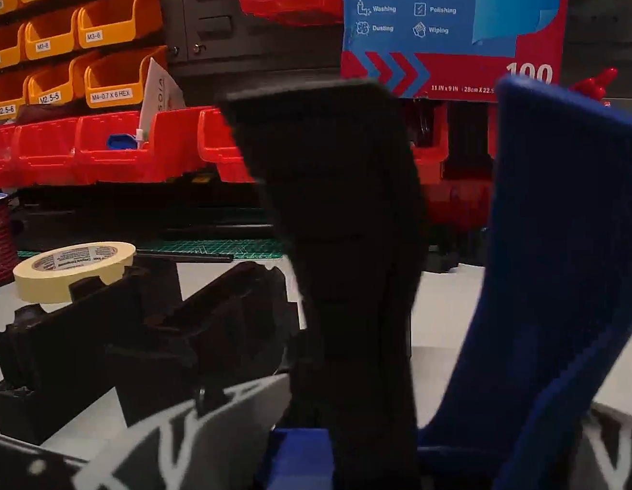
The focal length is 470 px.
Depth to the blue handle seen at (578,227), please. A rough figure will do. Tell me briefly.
69 mm.
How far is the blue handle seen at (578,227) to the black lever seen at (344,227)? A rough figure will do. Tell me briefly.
Estimated: 38 mm.
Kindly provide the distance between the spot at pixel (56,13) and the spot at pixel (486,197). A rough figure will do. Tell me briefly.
Somewhere around 645 mm.
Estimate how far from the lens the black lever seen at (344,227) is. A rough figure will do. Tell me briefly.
It's 74 mm away.
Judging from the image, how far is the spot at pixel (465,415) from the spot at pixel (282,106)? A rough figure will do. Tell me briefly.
approx 68 mm
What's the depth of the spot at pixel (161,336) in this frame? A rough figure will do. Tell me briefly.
I'd estimate 220 mm.
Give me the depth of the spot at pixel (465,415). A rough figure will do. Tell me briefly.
The spot at pixel (465,415) sits about 90 mm away.
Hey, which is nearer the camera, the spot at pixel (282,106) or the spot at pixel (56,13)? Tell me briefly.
That's the spot at pixel (282,106).
